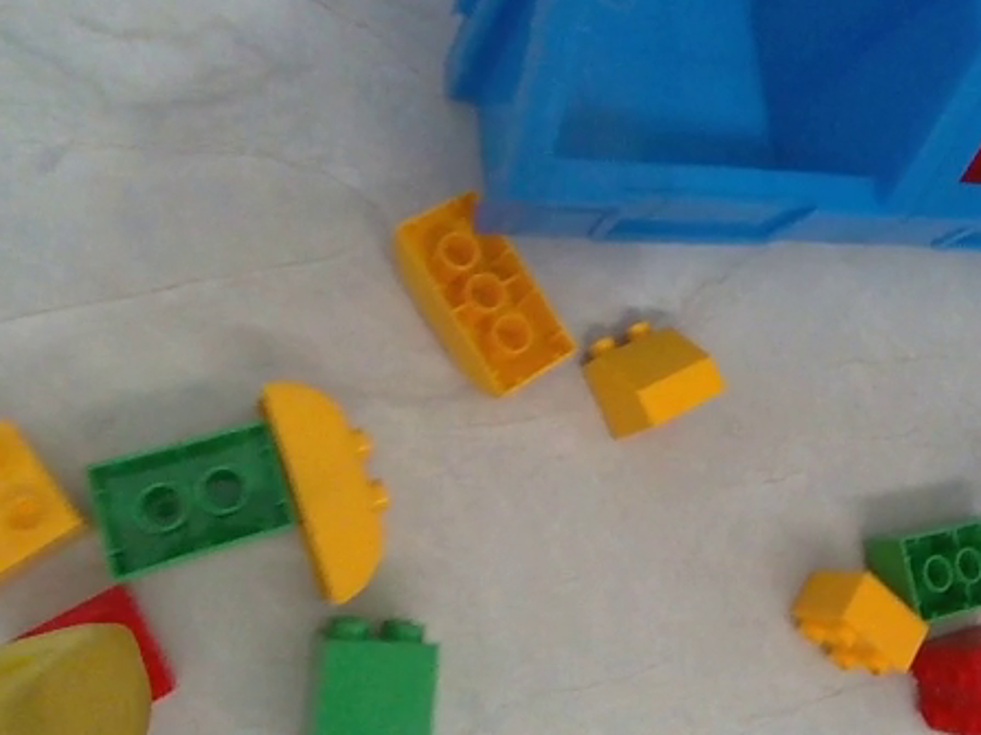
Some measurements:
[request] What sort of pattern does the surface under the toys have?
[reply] Faint marble-like veins
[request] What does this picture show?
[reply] Yellow, green and red toy building bricks are scattered on a pale veined surface beside a large blue container, with part of a yellowish object at the bottom left corner.
[request] The green brick at pixel x=371, y=707 vs the orange brick at pixel x=483, y=290, closer to tool tip?
[reply] the green brick
[request] So is the blue bin at pixel x=756, y=209 left of the fingers, or right of them?
[reply] right
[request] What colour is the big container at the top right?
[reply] Blue
